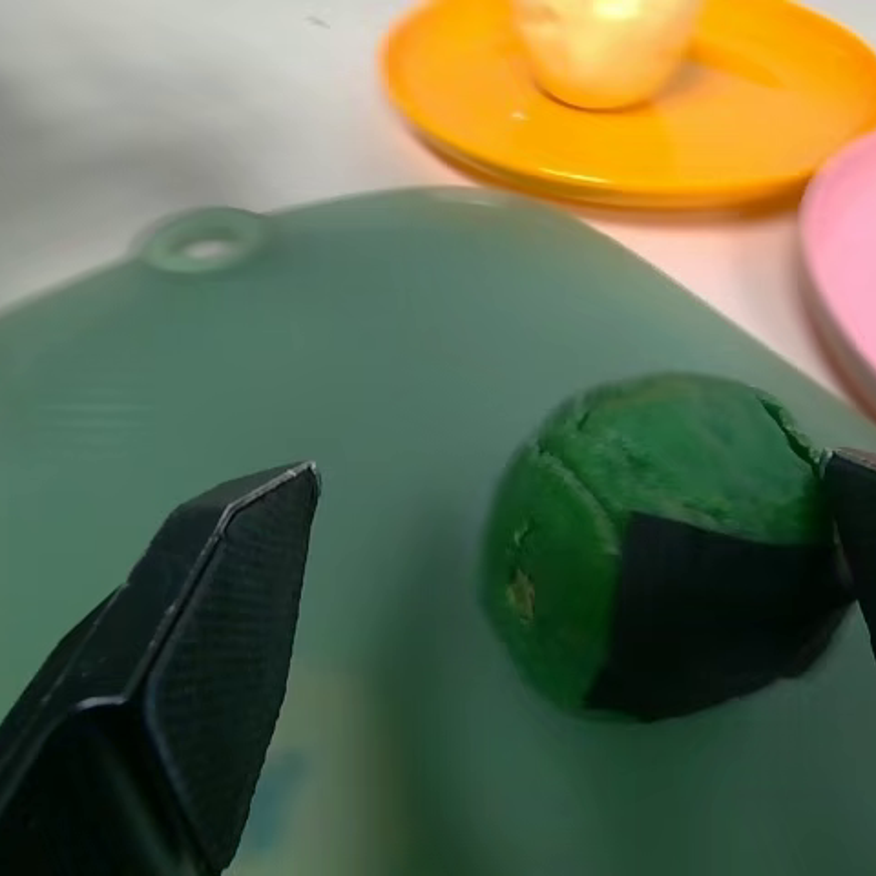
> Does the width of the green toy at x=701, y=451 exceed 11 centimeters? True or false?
False
